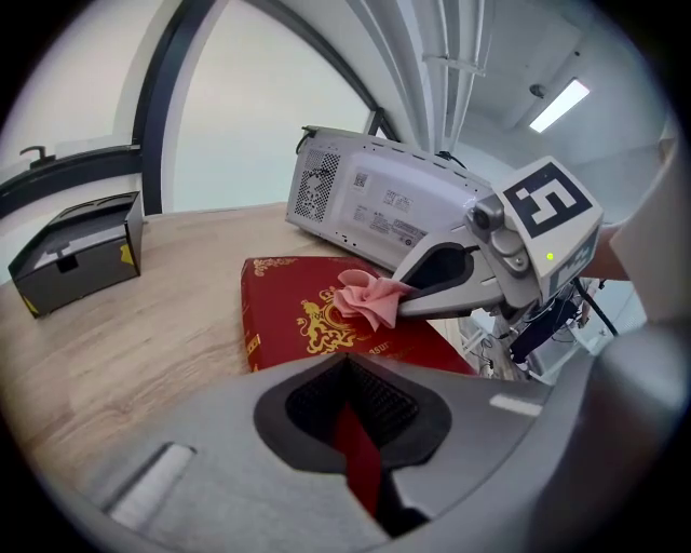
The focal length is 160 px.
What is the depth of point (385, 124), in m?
1.553
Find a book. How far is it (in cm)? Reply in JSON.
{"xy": [283, 304], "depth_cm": 14.0}
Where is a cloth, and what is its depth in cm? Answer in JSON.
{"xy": [367, 299], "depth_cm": 14.9}
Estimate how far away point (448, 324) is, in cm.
28.2
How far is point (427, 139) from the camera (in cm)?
203.6
